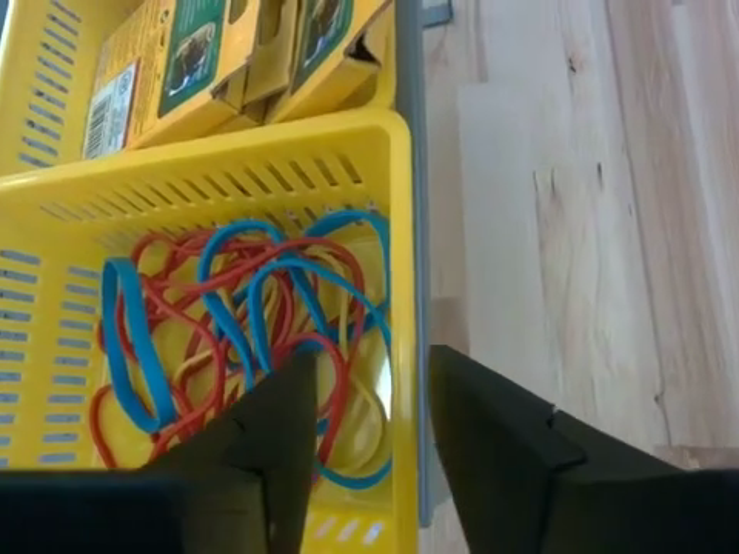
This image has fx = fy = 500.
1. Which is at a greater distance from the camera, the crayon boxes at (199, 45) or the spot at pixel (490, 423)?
The crayon boxes at (199, 45)
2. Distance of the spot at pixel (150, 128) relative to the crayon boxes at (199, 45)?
3.1 cm
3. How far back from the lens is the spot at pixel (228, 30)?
14.5 cm
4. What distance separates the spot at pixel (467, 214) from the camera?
33.2 cm
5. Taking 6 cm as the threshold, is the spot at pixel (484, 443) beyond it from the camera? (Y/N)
Y
